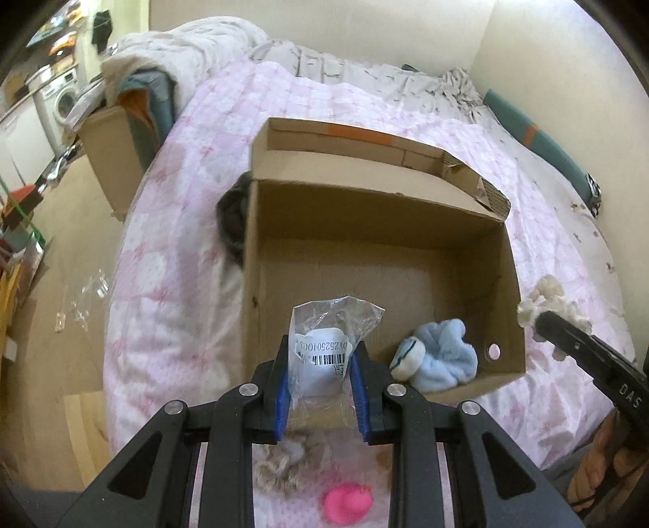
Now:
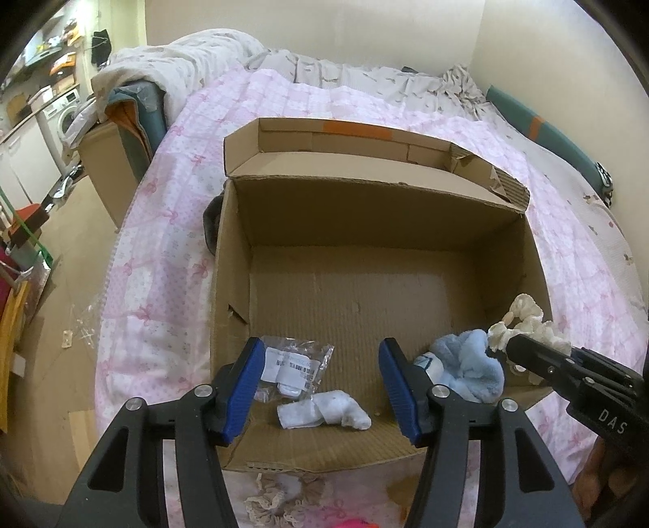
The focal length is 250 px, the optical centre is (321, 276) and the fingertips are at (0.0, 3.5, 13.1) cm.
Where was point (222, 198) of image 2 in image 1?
[240, 194]
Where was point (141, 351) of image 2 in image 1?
[156, 331]
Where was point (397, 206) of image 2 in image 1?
[393, 211]
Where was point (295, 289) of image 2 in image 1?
[300, 278]
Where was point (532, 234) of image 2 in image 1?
[510, 240]
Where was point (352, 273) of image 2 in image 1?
[350, 265]
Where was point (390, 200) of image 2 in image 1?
[388, 206]
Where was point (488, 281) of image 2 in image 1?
[468, 278]
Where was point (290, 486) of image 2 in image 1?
[294, 451]
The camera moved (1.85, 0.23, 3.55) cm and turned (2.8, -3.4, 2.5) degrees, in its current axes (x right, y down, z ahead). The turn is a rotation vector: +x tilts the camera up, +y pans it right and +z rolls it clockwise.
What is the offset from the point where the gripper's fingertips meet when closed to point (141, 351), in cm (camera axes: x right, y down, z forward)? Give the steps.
Same point in image 1: (156, 331)
Lens distortion: too large to triangulate
Depth by eye ≈ 19.6 cm
Right of the camera ≈ -18.2 cm
Down from the camera ≈ 7.6 cm
Offset = (right, down, depth) - fingertips = (-18.2, 7.6, 19.6) - (0.0, 3.5, 13.1) = (-18.2, 4.1, 6.5) cm
Between the fingers? no
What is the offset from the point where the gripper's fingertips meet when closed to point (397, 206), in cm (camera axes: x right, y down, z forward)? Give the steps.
Same point in image 1: (393, 211)
Lens distortion: small
Corrected for the turn = (393, 211) rotated by (-2.8, 3.4, -2.5) degrees = (406, 219)
Disparity in y = 219 - 206 = 13 px
Pixels from centre = 219 - 276 = -57 px
Depth = (focal length * move down - pixels from centre * move ahead) / disparity = (250 * 0.23 - (-57) * 3.55) / 13 = (57.5 - (-202.35)) / 13 = 259.85 / 13 = 20.0 cm
Right of the camera ≈ 6.4 cm
Down from the camera ≈ -5.9 cm
Offset = (right, down, depth) - fingertips = (6.4, -5.9, 20.0) - (0.0, 3.5, 13.1) = (6.4, -9.4, 6.9) cm
Between the fingers? no
